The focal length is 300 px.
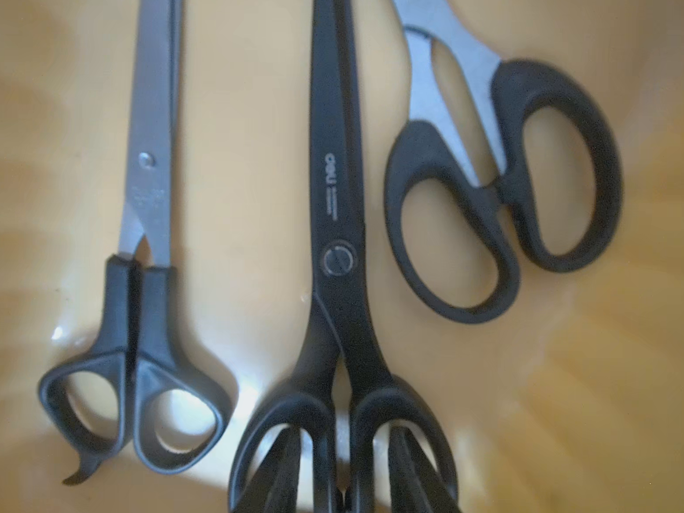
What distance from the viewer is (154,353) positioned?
8.5cm

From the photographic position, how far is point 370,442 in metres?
0.08

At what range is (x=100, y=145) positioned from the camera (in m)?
0.08

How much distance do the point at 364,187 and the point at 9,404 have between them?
0.12 m

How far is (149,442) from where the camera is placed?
0.09 m

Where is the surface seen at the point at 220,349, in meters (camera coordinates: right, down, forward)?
(-0.038, 0.027, 0.091)

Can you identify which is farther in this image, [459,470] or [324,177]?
[459,470]

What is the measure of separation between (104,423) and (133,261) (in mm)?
55

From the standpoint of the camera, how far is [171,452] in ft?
0.31

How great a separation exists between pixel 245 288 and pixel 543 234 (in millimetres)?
90

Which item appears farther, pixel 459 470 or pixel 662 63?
pixel 459 470

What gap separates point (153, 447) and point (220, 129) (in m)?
0.09

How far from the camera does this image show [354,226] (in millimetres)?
80

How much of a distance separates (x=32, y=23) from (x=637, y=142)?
156mm

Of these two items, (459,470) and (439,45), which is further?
(459,470)

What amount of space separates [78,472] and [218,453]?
0.150ft

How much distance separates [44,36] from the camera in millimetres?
76

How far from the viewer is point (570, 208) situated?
0.285 ft

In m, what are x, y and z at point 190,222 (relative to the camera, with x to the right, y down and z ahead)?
(-0.044, -0.009, 0.086)

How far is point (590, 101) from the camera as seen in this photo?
0.07 m

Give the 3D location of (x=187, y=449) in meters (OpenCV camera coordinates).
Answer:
(-0.052, 0.061, 0.097)
